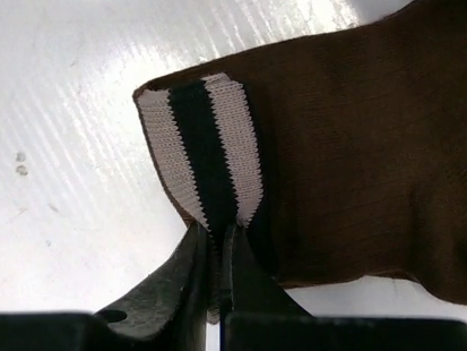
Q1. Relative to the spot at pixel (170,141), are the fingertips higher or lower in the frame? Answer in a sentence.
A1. In the frame, the fingertips appear lower than the spot at pixel (170,141).

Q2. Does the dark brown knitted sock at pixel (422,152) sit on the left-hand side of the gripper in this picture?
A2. no

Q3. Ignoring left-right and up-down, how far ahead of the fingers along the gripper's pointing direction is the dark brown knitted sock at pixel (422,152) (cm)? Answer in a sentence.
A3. In the pointing direction, the distance still to close between the jaws and the dark brown knitted sock at pixel (422,152) is 1.4 cm.

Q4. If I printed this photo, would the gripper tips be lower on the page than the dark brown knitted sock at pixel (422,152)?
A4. Yes.

